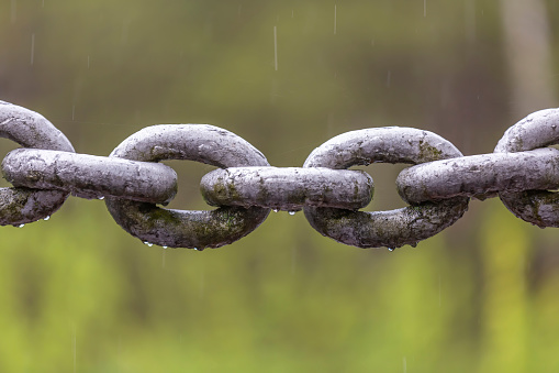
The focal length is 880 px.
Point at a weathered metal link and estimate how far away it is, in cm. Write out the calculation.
Position in the image: (288, 187)
Edge pixels: (202, 187), (371, 189)
Size in the image = sqrt((371 - 202)**2 + (189 - 187)**2) = 169 px
Actual size ~ 9.7 cm
Distance from the camera = focal length * actual size / size in the image = 880 * 9.7 / 169 = 50.5 cm
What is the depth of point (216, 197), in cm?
51.7
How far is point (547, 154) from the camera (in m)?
0.513
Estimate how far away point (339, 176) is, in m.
0.514
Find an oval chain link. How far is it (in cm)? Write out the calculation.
Position in the image: (187, 221)
Edge pixels: (176, 245), (198, 124)
Size in the image = sqrt((198 - 176)**2 + (245 - 124)**2) = 123 px
Actual size ~ 7.3 cm
Distance from the camera = focal length * actual size / size in the image = 880 * 7.3 / 123 = 52.2 cm
